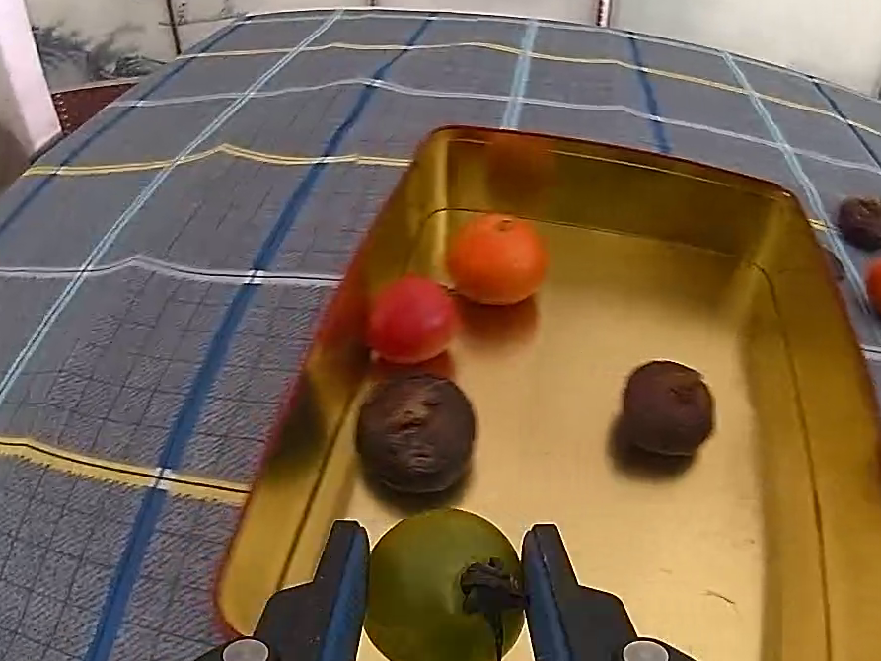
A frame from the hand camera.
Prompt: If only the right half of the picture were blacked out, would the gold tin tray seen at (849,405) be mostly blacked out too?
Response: Yes.

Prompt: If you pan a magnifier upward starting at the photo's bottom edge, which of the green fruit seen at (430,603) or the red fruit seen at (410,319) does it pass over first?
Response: The green fruit.

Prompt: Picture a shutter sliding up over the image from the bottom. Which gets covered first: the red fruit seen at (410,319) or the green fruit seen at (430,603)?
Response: The green fruit.

